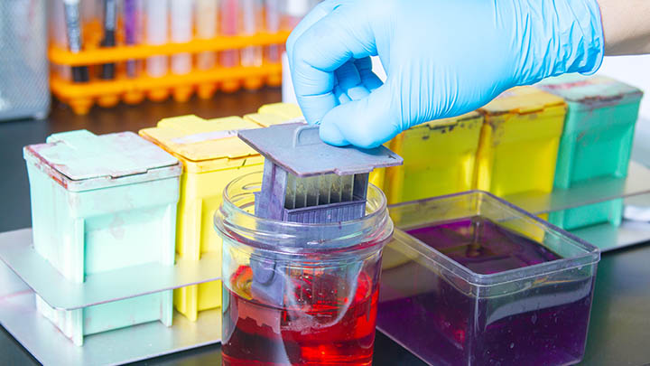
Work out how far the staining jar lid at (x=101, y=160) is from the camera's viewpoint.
64.6 centimeters

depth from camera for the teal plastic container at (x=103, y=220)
64.3 centimeters

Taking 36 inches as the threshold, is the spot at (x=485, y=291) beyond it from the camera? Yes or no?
no

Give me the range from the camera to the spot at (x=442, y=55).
60.3 centimeters

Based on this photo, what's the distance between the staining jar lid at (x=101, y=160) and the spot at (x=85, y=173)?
2.1 centimeters

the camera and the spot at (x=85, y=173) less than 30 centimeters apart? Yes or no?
no

